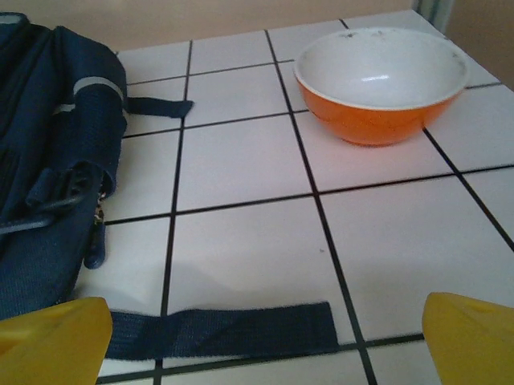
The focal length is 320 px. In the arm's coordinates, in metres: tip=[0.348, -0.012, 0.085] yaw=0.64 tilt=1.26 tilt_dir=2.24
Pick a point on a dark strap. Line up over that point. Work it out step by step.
Dark strap: at (225, 329)
Spot straight below the gripper: (278, 384)
Gap right in the picture ~ -0.026 m
Gap up in the picture ~ 0.027 m
Picture right, in the arm's axes = (cos(yaw), sin(yaw)) = (cos(0.64), sin(0.64)) = (0.802, 0.597)
Picture up, in the arm's axes = (-sin(yaw), cos(yaw)) = (-0.597, 0.802)
Move = gap right * picture right + gap up * picture up = -0.026 * (0.802, 0.597) + 0.027 * (-0.597, 0.802) = (-0.037, 0.006) m
Target = tip + move = (0.348, -0.012) + (-0.037, 0.006) = (0.311, -0.006) m
Length of the move = sqrt((-0.037)**2 + 0.006**2) = 0.037 m
Already lined up (within 0.02 m)? 0.037 >= 0.02, so no
